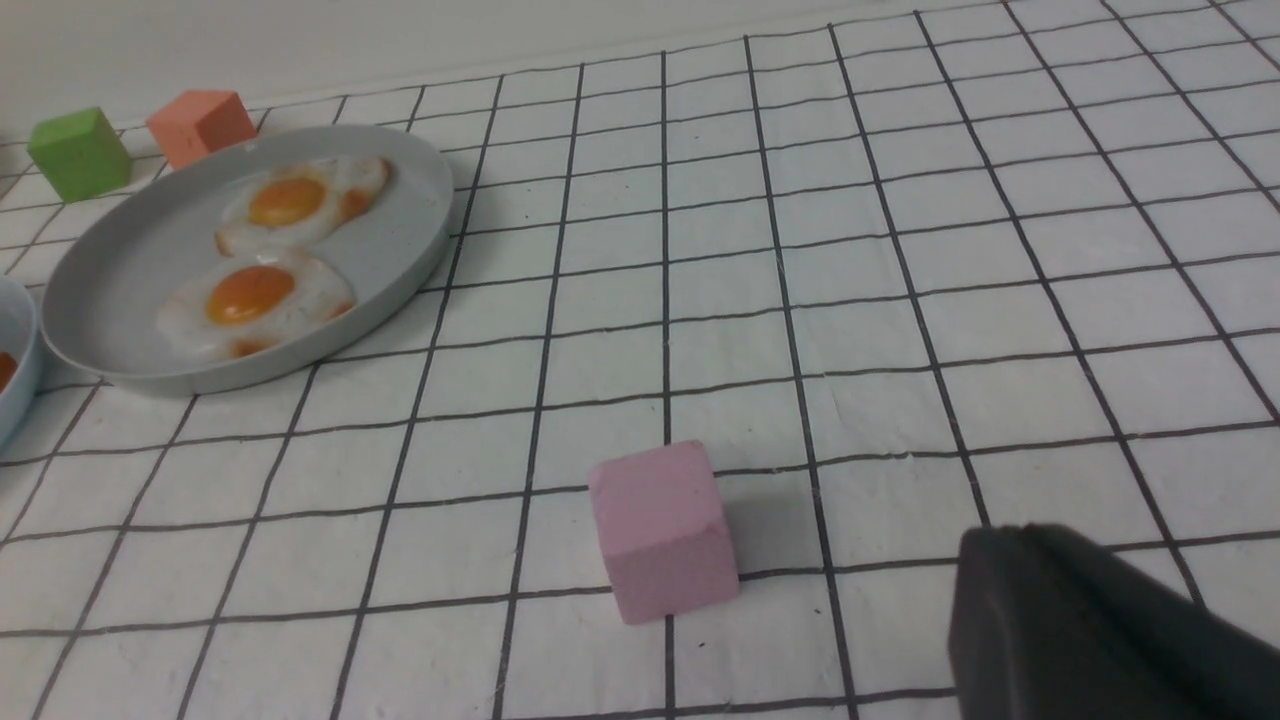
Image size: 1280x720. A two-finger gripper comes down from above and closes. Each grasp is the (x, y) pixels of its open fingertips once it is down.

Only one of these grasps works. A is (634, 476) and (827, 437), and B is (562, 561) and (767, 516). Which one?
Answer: B

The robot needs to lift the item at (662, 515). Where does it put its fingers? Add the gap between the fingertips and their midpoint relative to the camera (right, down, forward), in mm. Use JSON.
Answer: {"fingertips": [[573, 574], [760, 528]], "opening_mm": 58, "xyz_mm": [2, 52, 271]}

